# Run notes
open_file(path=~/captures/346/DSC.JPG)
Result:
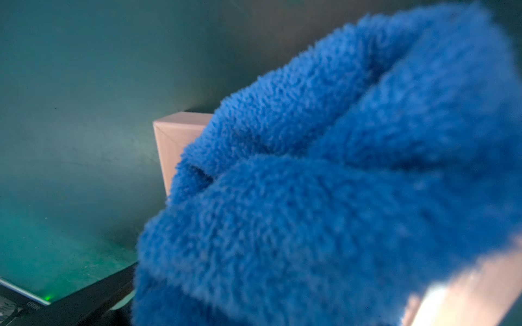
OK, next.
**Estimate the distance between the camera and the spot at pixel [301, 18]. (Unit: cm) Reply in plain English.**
Relative to the camera, the spot at pixel [301, 18] sits at a depth of 7.3 cm.

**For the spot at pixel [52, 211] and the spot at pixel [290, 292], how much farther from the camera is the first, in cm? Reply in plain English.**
The range offset of the spot at pixel [52, 211] beyond the spot at pixel [290, 292] is 12.0 cm.

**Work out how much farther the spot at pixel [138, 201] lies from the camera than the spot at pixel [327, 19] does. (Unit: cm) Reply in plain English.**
The spot at pixel [138, 201] is more remote from the camera than the spot at pixel [327, 19] by 6.0 cm.

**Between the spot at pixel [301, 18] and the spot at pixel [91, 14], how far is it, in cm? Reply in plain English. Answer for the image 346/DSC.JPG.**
The actual distance between the spot at pixel [91, 14] and the spot at pixel [301, 18] is close to 10.5 cm.

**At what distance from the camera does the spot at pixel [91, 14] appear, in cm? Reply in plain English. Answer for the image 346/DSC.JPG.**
From the look of it, the spot at pixel [91, 14] is 9.2 cm from the camera.

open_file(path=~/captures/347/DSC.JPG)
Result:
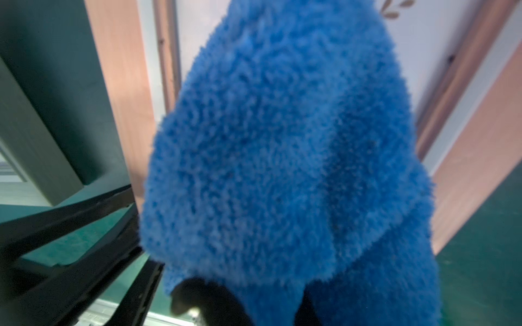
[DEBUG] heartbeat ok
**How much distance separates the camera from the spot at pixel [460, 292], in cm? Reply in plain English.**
In this image, the depth of the spot at pixel [460, 292] is roughly 11.2 cm.

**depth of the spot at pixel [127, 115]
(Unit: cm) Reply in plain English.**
The spot at pixel [127, 115] sits 8.4 cm from the camera.

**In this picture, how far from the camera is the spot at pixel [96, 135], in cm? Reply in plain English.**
The spot at pixel [96, 135] has a depth from the camera of 11.6 cm.

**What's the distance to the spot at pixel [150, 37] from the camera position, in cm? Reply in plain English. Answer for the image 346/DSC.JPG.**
The spot at pixel [150, 37] sits 9.0 cm from the camera.

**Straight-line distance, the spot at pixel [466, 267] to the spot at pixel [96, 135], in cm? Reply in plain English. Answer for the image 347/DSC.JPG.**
Measured point to point, the spot at pixel [466, 267] and the spot at pixel [96, 135] are 23.3 cm apart.

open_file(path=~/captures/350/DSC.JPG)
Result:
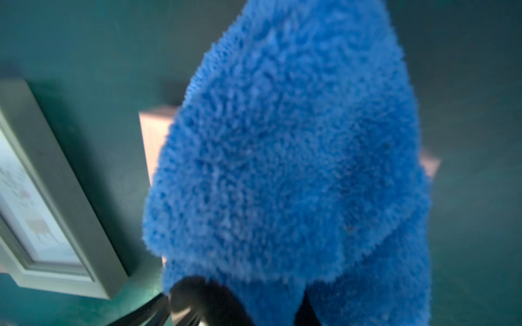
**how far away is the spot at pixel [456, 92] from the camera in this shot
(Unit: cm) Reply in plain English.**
From the lens, the spot at pixel [456, 92] is about 8.5 cm away.

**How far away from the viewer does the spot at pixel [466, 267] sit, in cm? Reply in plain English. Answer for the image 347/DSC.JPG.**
The camera's distance to the spot at pixel [466, 267] comes out to 10.4 cm.

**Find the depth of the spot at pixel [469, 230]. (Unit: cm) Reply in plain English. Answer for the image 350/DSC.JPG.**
The spot at pixel [469, 230] lies at roughly 10.5 cm from the camera.

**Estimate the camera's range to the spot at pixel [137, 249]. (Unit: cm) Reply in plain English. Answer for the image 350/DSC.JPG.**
Seen from the camera, the spot at pixel [137, 249] lies at a depth of 17.6 cm.

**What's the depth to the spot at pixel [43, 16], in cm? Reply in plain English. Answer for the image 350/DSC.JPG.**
The spot at pixel [43, 16] sits 11.4 cm from the camera.

